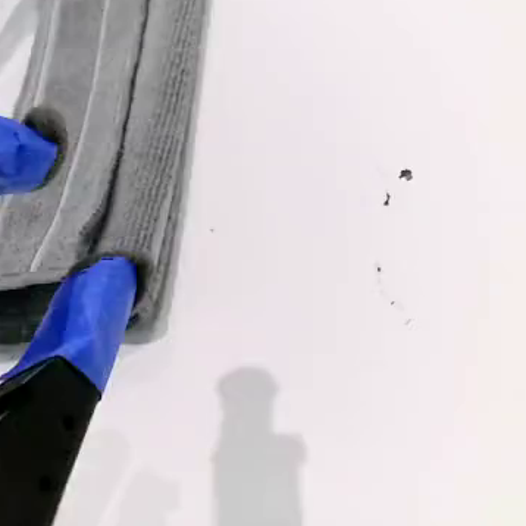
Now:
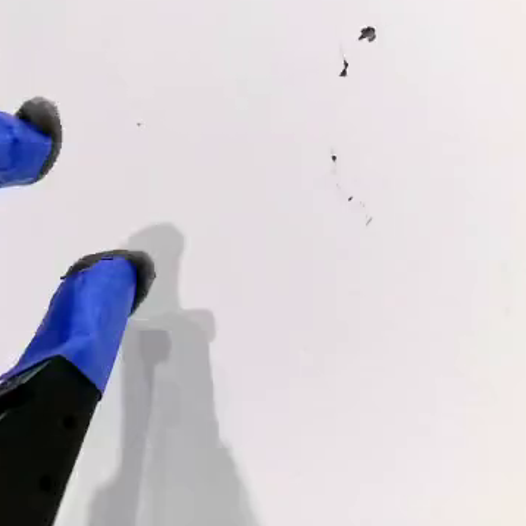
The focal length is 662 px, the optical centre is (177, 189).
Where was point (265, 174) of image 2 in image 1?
[321, 278]
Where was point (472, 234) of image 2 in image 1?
[489, 333]
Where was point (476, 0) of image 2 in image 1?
[490, 157]
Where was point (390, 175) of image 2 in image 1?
[424, 284]
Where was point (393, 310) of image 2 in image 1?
[427, 391]
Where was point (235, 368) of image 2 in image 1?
[295, 436]
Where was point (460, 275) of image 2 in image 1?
[481, 364]
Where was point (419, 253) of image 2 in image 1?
[448, 346]
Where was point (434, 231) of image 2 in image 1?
[460, 329]
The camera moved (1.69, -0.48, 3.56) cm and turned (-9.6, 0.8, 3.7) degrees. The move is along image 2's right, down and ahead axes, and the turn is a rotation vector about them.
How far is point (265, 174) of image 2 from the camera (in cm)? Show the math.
In image 1: (321, 278)
Lens distortion: small
With the camera's turn undone = (321, 278) rotated by (9.6, -0.8, -3.7) degrees = (312, 157)
Parallax in x = 312 - 265 = 47 px
Pixels from centre = 312 - 177 = 135 px
Depth = (focal length · move right - pixels from centre · move ahead) / parallax = (662 · 1.69 - 135 · 3.56) / 47 = (1118.78 - 480.6) / 47 = 638.18 / 47 = 13.6 cm
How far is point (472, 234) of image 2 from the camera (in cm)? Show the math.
In image 1: (489, 333)
Lens distortion: small
With the camera's turn undone = (489, 333) rotated by (9.6, -0.8, -3.7) degrees = (477, 200)
Parallax in y = 200 - 234 = -34 px
Pixels from centre = 200 - 189 = 11 px
Depth = (focal length · move down - pixels from centre · move ahead) / parallax = (662 · (-0.48) - 11 · 3.56) / (-34) = (-317.76 - 39.16) / (-34) = -356.92 / (-34) = 10.5 cm
